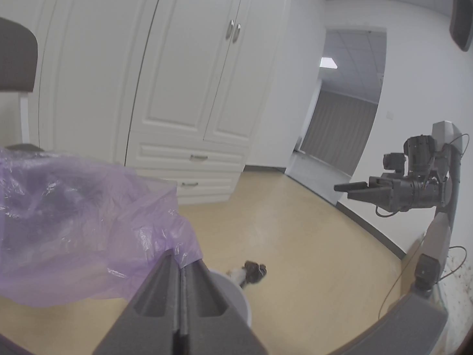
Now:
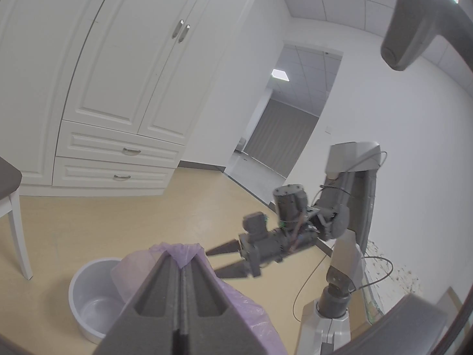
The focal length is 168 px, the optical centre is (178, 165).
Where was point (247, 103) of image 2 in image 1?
[302, 97]
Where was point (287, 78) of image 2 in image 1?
[334, 66]
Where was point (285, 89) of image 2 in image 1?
[335, 78]
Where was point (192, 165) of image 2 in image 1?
[254, 168]
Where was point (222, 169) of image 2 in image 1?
[283, 170]
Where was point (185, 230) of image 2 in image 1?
[256, 236]
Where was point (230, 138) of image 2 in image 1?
[289, 136]
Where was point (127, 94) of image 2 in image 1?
[191, 100]
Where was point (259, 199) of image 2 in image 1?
[324, 199]
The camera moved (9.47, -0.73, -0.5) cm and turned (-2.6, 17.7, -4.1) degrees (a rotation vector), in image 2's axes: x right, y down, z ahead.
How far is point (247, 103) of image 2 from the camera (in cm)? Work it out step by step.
Same point in image 1: (302, 97)
Lens distortion: too large to triangulate
Depth by eye ≈ 225.6 cm
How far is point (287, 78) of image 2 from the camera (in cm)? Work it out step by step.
Same point in image 1: (334, 66)
Lens distortion: too large to triangulate
Depth by eye ≈ 406.1 cm
